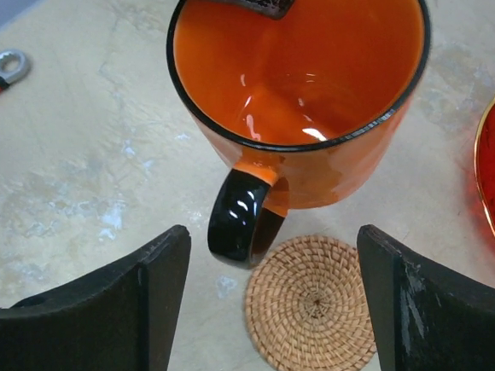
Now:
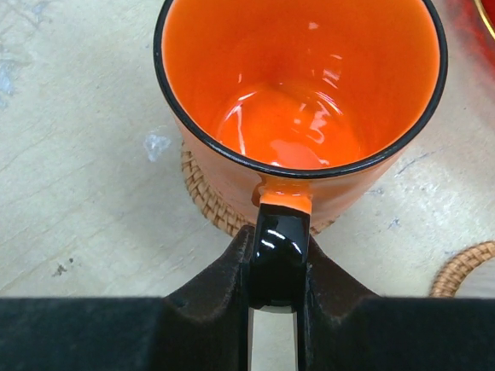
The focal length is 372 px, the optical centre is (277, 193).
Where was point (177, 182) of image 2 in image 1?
[238, 319]
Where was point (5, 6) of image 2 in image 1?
[124, 159]
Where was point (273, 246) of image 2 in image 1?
moved
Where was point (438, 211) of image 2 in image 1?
hidden
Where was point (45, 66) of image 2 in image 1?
[148, 210]
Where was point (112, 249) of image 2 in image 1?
[181, 368]
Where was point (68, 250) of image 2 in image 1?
hidden
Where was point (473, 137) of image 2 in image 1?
hidden
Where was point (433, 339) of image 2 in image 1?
on the gripper
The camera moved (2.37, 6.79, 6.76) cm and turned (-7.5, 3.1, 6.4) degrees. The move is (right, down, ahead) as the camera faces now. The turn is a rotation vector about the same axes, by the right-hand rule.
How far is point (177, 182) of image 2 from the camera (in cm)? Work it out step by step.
Match in image 1: (238, 319)
Lens distortion: small
Corrected for the turn = (238, 319) rotated by (7.5, -3.1, -6.4) degrees = (231, 272)
Disparity in y = 272 - 182 = 90 px
Pixels from centre = 272 - 193 = 79 px
Depth = (focal length × move down - pixels from centre × move ahead) / disparity = (372 × 6.79 - 79 × 6.76) / 90 = (2525.88 - 534.04) / 90 = 1991.84 / 90 = 22.1 cm
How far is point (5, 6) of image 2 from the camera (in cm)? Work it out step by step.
Match in image 1: (124, 159)
Lens distortion: small
Corrected for the turn = (124, 159) rotated by (7.5, -3.1, -6.4) degrees = (91, 127)
Disparity in y = 127 - 6 = 121 px
Pixels from centre = 127 - 193 = -66 px
Depth = (focal length × move down - pixels from centre × move ahead) / disparity = (372 × 6.79 - (-66) × 6.76) / 121 = (2525.88 - (-446.16)) / 121 = 2972.04 / 121 = 24.6 cm
